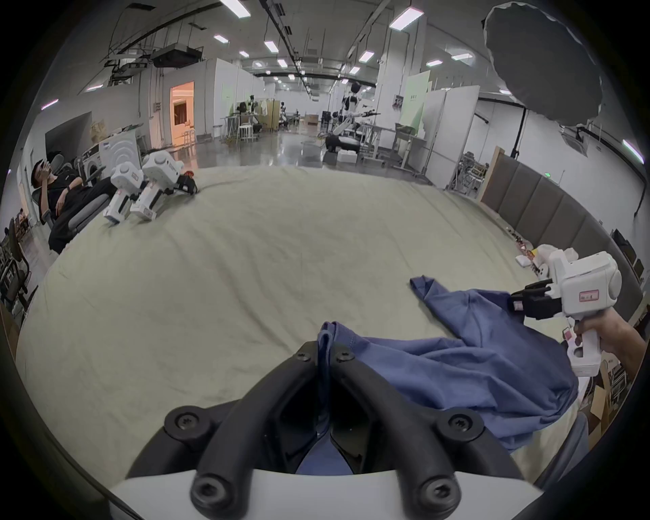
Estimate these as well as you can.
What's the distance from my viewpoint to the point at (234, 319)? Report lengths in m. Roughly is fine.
0.23
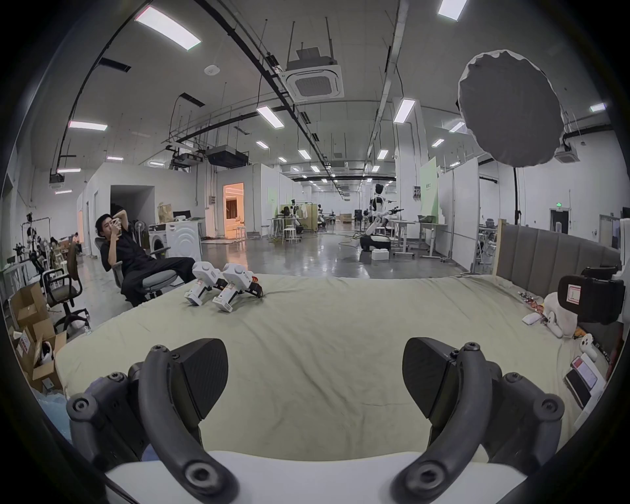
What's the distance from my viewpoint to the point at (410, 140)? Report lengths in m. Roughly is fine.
4.86
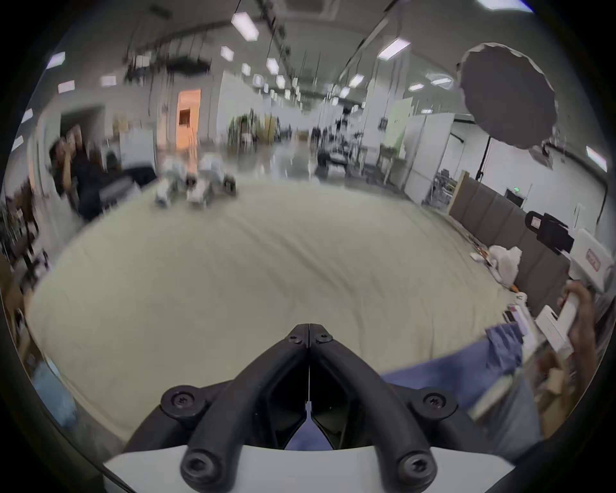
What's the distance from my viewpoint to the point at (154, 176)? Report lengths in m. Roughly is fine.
1.03
